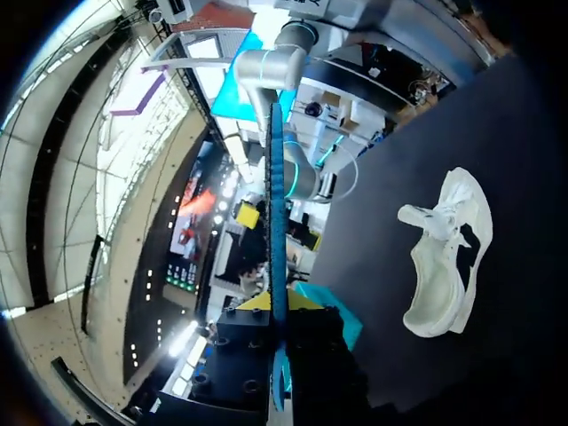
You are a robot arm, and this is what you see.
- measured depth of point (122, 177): 3.67 m.
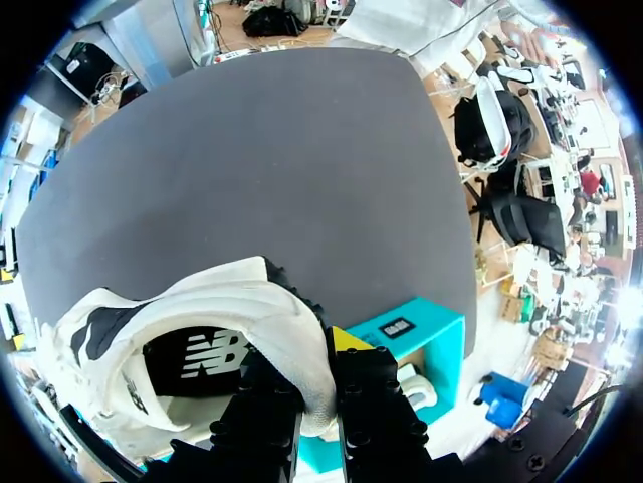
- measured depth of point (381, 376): 0.07 m.
